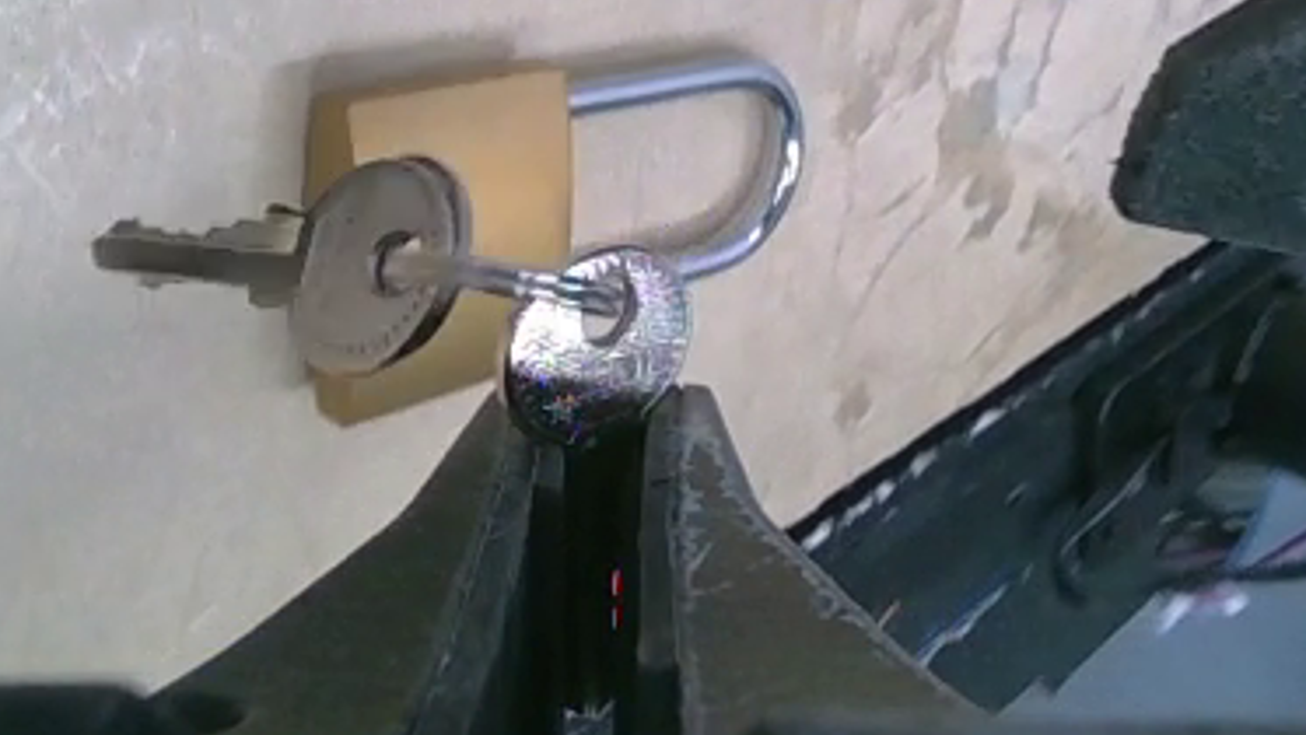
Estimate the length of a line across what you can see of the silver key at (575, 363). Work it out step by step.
True size: about 1.8 cm
Edges: (509, 415), (681, 283)
Apparent size = sqrt((681 - 509)^2 + (415 - 283)^2) = 217 px
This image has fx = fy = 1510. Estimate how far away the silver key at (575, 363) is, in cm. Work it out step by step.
Distance = focal length * true size / apparent size = 1510 * 1.8 / 217 = 12.5 cm
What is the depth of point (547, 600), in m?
0.09
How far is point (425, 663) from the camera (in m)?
0.08
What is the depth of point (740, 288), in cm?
33.5
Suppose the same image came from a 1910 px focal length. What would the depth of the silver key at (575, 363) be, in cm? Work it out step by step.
Distance = focal length * true size / apparent size = 1910 * 1.8 / 217 = 15.8 cm
